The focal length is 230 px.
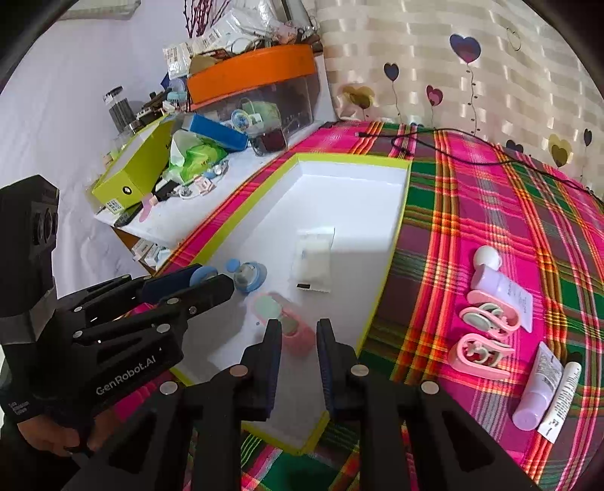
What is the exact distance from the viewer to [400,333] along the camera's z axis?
0.142 meters

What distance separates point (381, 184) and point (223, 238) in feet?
0.617

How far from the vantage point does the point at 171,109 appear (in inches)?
21.58

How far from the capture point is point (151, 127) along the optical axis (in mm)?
487

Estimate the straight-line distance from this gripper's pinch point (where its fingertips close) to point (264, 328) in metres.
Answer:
0.047

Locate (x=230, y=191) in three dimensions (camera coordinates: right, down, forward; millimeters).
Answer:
(-108, -116, 340)

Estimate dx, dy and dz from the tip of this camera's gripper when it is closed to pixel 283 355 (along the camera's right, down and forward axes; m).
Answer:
(-0.012, 0.025, 0.021)

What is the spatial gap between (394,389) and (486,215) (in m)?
0.228

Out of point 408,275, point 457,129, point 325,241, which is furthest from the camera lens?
point 457,129

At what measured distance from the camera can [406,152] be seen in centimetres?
30.7

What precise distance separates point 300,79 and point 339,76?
0.328 ft

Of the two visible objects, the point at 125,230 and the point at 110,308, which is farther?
the point at 125,230

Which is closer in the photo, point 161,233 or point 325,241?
point 325,241

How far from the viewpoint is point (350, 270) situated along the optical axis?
0.184m

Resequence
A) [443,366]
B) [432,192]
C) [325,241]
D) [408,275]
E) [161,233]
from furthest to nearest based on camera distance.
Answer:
[161,233]
[432,192]
[325,241]
[408,275]
[443,366]

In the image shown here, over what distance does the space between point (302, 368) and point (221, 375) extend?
3.11 inches

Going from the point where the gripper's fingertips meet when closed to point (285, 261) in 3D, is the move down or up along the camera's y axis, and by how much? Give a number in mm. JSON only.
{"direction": "up", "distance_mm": 40}

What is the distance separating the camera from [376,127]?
1.345ft

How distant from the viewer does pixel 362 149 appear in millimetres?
340

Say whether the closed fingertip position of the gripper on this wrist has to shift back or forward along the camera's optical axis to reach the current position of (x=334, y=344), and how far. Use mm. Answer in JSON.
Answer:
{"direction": "back", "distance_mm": 33}

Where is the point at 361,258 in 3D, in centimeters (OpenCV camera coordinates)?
(5.1, -0.5, 18.8)

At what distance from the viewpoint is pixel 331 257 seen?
196 mm

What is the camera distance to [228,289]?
0.152 metres

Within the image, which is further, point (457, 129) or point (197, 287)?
point (457, 129)

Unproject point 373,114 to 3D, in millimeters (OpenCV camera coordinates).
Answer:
(166, -341, 422)

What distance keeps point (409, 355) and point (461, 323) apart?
0.048 meters

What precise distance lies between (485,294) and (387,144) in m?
0.316
